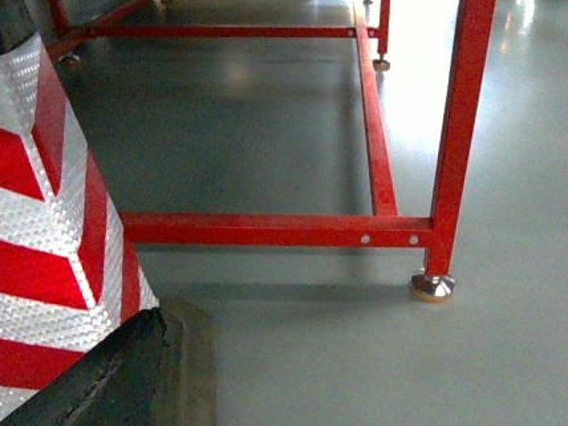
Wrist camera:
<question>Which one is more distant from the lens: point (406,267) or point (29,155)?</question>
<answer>Point (406,267)</answer>
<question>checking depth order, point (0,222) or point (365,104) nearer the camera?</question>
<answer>Point (0,222)</answer>
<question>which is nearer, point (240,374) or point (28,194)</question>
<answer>Point (28,194)</answer>
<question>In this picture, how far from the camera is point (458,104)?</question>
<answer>Approx. 74.2 cm</answer>
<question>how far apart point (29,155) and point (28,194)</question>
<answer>Approx. 3.7 cm</answer>
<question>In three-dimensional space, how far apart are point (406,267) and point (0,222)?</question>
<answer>Approx. 72.8 cm</answer>
